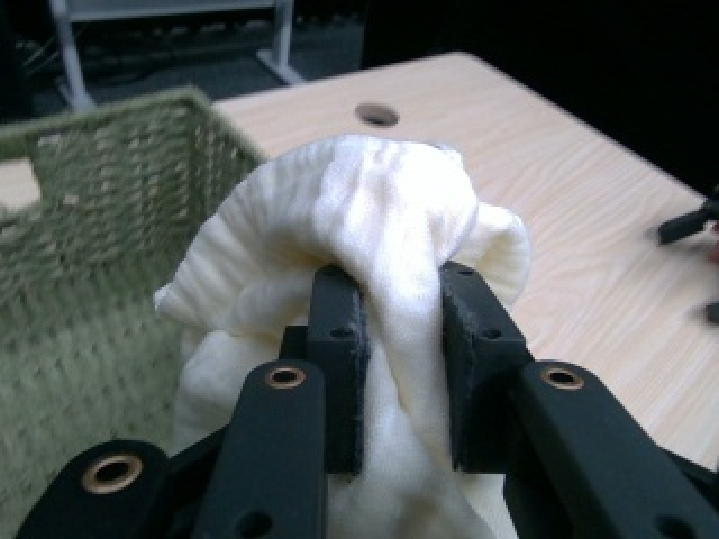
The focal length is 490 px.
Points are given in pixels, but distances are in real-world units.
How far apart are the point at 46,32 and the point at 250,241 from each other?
6.058ft

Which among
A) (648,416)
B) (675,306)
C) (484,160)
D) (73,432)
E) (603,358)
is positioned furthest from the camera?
(484,160)

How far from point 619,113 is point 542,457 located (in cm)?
124.4

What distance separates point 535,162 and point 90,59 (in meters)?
1.718

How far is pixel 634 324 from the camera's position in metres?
0.391

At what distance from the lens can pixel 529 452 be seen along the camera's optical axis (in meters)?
0.071

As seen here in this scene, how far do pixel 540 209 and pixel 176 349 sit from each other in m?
0.355

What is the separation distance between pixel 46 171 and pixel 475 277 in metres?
0.244

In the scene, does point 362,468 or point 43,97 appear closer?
point 362,468

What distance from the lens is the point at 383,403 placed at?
86 mm

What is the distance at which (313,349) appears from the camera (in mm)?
77

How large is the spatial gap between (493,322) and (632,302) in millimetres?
387

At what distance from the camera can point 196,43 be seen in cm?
190.5

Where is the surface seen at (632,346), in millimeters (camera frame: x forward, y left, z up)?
(373, -208, -59)

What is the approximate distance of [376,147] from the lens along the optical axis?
115 millimetres

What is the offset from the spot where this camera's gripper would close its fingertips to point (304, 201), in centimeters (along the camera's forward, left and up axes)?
(0.2, 2.1, 2.3)

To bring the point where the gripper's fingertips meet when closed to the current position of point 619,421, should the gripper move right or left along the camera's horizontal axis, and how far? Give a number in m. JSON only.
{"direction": "right", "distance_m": 0.025}

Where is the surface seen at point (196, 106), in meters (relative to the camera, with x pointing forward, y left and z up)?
(0.272, 0.092, 0.092)

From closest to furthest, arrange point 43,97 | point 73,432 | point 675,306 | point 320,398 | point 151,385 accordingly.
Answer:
point 320,398, point 73,432, point 151,385, point 675,306, point 43,97

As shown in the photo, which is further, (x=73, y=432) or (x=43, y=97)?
(x=43, y=97)

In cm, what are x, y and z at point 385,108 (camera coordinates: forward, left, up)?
(54.8, -2.9, 18.1)

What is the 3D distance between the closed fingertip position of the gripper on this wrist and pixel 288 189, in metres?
0.038

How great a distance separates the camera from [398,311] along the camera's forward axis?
0.298 feet

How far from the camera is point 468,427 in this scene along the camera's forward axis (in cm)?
7.9

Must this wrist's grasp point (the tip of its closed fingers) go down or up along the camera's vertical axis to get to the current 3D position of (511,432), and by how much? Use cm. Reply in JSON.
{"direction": "down", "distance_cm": 1.9}

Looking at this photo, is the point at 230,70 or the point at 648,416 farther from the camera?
the point at 230,70

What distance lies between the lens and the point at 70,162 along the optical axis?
0.253m
